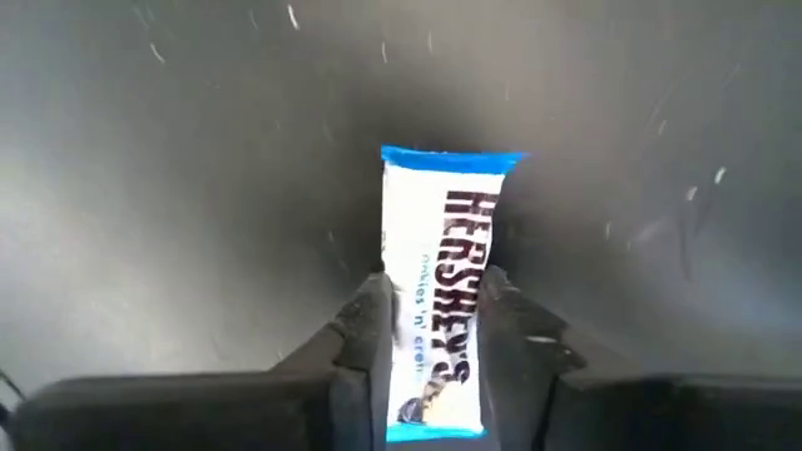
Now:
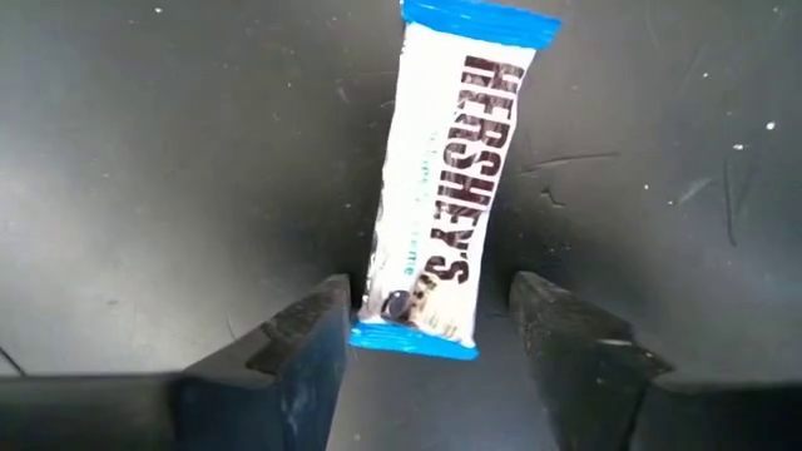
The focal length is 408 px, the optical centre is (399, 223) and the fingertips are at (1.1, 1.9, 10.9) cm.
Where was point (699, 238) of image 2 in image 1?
[657, 274]
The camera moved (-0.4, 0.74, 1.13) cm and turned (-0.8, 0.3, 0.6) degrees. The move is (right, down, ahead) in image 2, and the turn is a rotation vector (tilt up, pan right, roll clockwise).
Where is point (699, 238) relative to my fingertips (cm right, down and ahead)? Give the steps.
In image 1: (657, 274)
Lens distortion: small
Corrected for the turn = (657, 274) rotated by (0.8, -0.3, -0.6) degrees = (654, 265)
Disparity in x = 654 - 699 = -45 px
Pixels from centre = 654 - 399 = 255 px
Depth = (focal length * move right - pixels from centre * move ahead) / disparity = (408 * (-0.4) - 255 * 1.13) / (-45) = (-163.2 - 288.15) / (-45) = -451.35 / (-45) = 10.0 cm
Right of the camera = (x - centre x) * depth / focal length = (699 - 399) * 10.0 / 408 = 7.4 cm
Down from the camera = (y - centre y) * depth / focal length = (238 - 223) * 10.0 / 408 = 0.4 cm
Offset = (right, down, depth) - fingertips = (7.4, 0.4, 10.0) - (1.1, 1.9, 10.9) = (6.3, -1.5, -0.9) cm
Between the fingers? no
